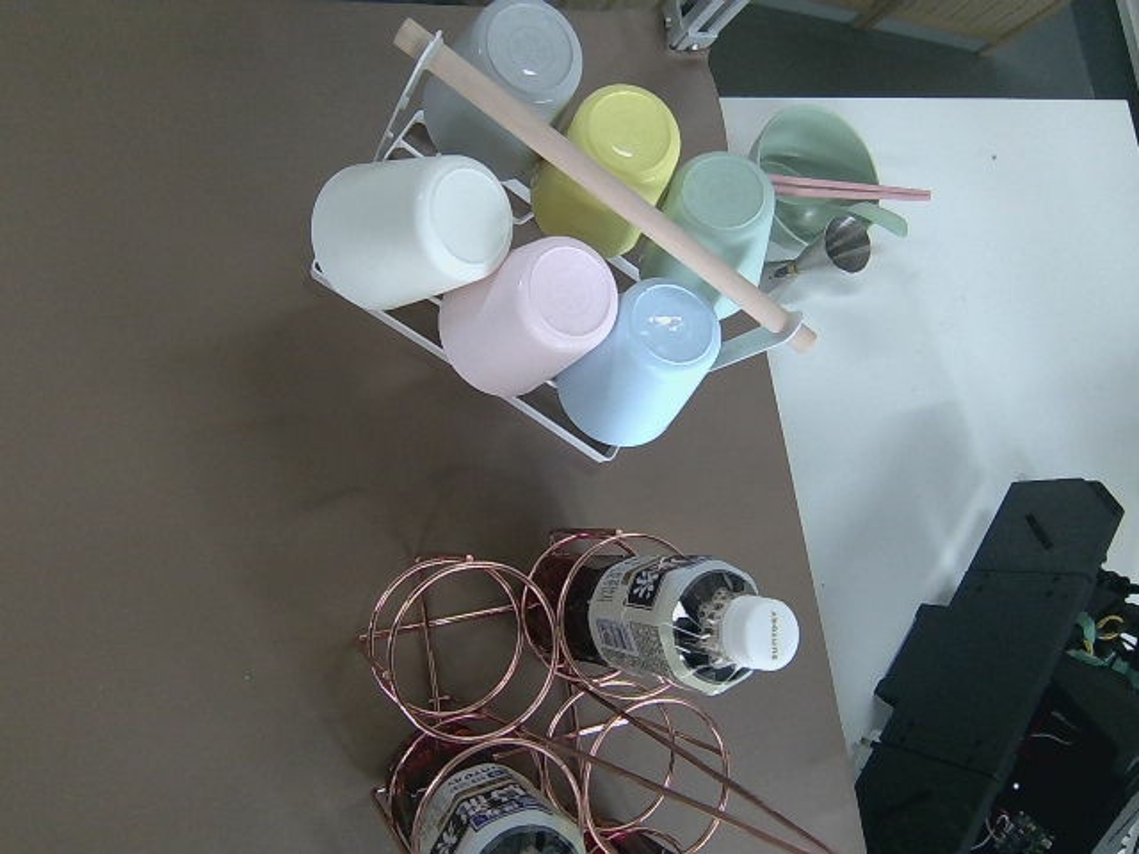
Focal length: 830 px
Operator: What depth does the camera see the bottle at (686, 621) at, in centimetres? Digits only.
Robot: 37.3
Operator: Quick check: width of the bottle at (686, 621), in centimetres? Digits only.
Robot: 5.9
